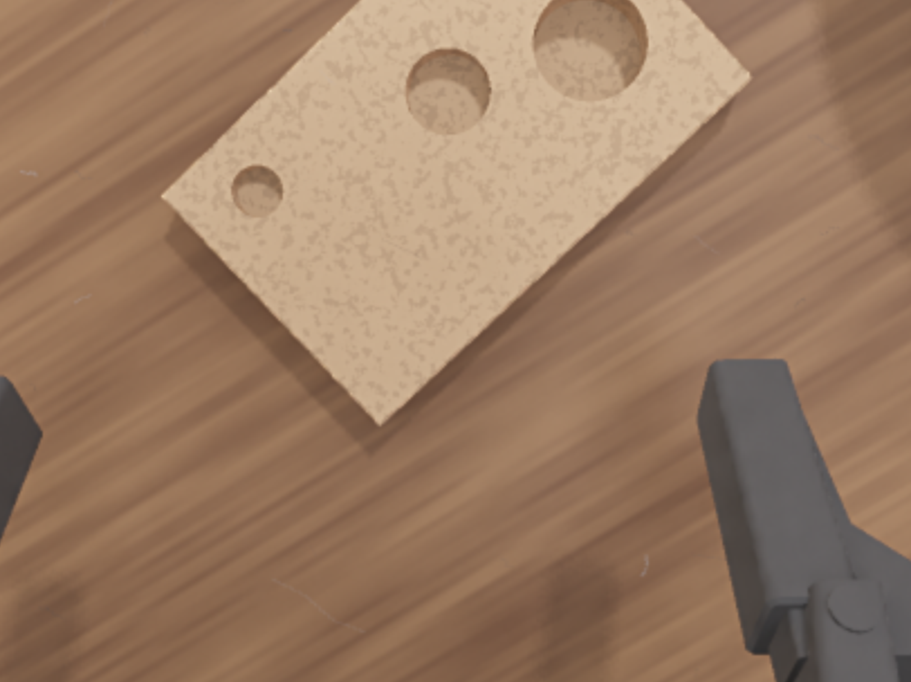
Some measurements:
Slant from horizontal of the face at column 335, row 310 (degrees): 0°
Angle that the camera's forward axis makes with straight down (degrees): 6°
